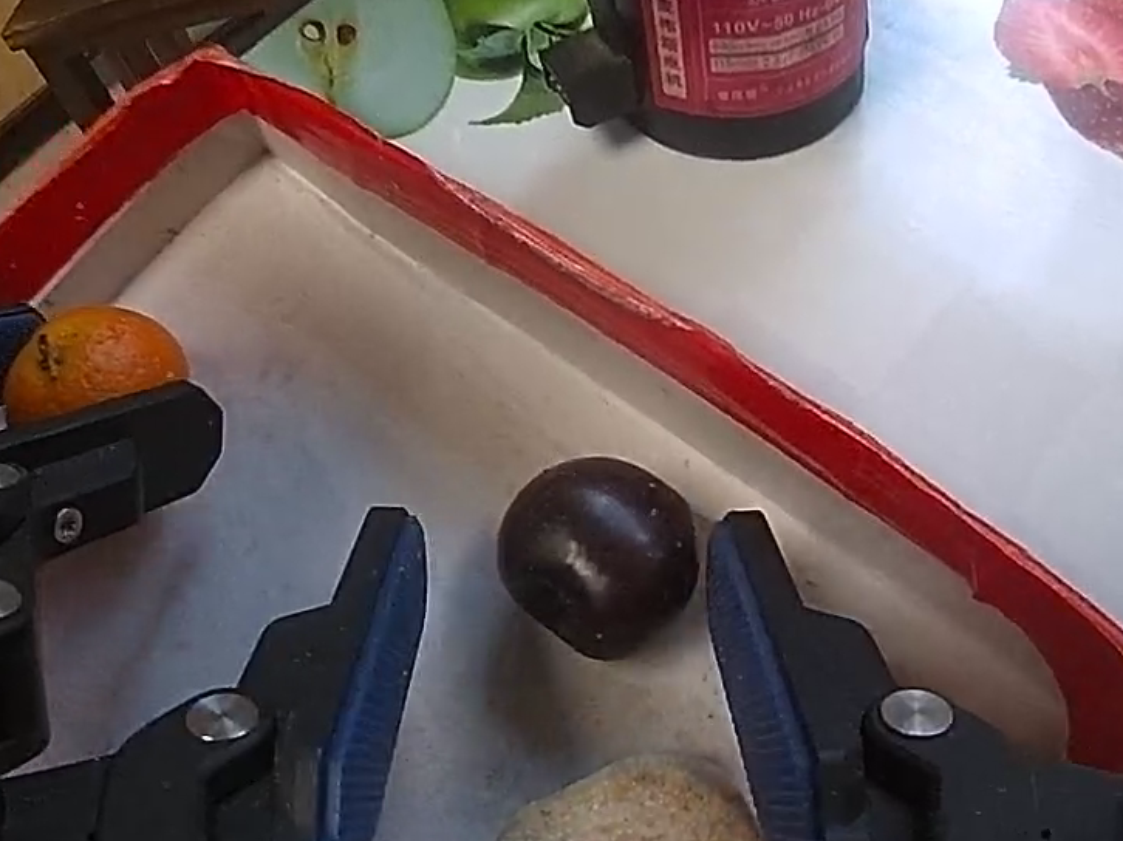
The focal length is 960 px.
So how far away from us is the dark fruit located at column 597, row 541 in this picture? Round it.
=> 12 centimeters
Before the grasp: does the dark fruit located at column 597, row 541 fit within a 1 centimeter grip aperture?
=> no
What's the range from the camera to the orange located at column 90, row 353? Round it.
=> 15 centimeters
